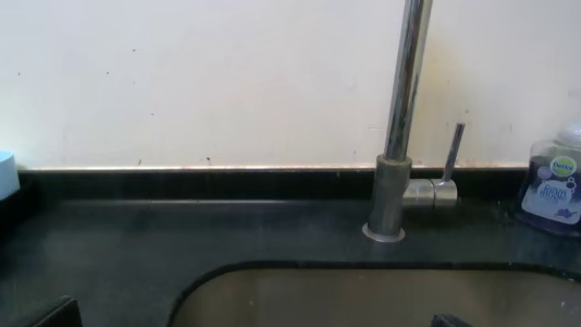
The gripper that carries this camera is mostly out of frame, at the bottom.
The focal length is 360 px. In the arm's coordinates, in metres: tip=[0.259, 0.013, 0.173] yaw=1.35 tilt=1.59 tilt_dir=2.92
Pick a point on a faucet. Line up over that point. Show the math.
Faucet: at (400, 192)
Where the gripper would land: below the picture
Offset right in the picture ≈ 0.154 m
Offset up in the picture ≈ 0.294 m
Picture right, in the arm's axes = (cos(yaw), sin(yaw)) = (cos(1.35), sin(1.35)) = (0.219, 0.976)
Picture up, in the arm's axes = (-sin(yaw), cos(yaw)) = (-0.976, 0.219)
Move = offset right × picture right + offset up × picture up = 0.154 × (0.219, 0.976) + 0.294 × (-0.976, 0.219) = (-0.253, 0.215) m
Target = tip + move = (0.259, 0.013) + (-0.253, 0.215) = (0.006, 0.228) m
Length of the move = √((-0.253)² + 0.215²) = 0.332 m
Already lined up (within 0.02 m)? 0.332 ≥ 0.02, so no
